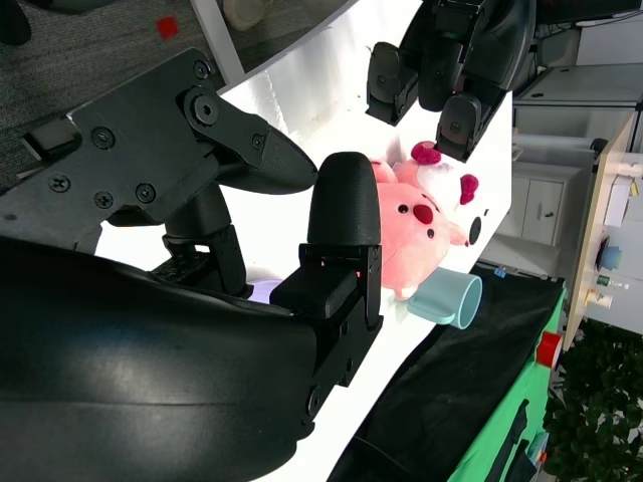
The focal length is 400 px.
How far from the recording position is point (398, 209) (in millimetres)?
387

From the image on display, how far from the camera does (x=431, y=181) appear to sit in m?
0.43

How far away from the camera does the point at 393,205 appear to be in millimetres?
387
